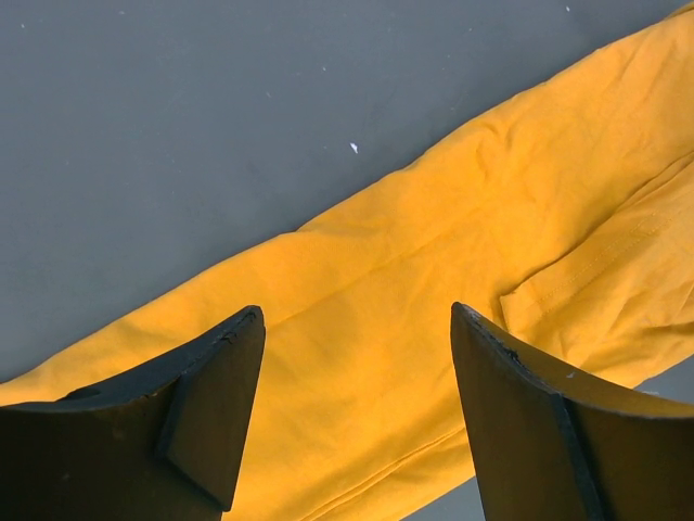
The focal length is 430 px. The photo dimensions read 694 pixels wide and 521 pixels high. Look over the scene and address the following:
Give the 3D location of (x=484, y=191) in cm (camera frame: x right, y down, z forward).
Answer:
(7.3, -3.8, 23.4)

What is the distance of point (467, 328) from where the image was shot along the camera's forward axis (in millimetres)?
125

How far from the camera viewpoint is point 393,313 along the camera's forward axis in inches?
8.95

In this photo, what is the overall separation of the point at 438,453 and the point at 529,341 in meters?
0.078

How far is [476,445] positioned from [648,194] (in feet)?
0.657

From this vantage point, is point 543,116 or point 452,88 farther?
point 452,88

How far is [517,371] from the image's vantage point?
0.284 ft

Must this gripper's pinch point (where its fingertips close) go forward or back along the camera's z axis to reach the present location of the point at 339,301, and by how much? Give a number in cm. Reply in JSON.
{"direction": "forward", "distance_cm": 7.6}

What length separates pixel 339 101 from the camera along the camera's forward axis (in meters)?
0.252

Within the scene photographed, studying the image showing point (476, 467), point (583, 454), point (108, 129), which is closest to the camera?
point (583, 454)

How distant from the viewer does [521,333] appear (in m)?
0.230

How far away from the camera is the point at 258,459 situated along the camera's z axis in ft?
0.713

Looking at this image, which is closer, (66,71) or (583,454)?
(583,454)

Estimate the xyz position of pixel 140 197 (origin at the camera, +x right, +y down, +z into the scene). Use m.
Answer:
(-0.119, -0.036, 0.236)

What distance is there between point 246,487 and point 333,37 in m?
0.258

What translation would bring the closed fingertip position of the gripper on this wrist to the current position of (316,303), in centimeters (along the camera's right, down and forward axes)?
(-2.0, 0.3, 7.6)

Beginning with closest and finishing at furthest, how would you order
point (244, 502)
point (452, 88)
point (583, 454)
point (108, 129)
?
point (583, 454) → point (244, 502) → point (108, 129) → point (452, 88)

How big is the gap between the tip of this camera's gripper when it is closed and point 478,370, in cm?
5.0

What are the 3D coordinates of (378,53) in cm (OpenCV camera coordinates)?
(1.6, -12.7, 25.7)

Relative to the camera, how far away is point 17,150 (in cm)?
23.3

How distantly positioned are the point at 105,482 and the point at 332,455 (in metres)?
0.175

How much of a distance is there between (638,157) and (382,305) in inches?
6.65

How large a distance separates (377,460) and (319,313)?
0.273ft

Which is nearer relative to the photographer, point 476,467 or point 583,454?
point 583,454

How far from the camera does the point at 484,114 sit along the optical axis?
23.8cm

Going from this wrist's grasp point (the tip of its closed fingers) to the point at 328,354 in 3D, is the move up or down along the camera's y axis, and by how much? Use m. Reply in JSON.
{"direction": "down", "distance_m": 0.030}

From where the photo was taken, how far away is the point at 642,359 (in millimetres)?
230
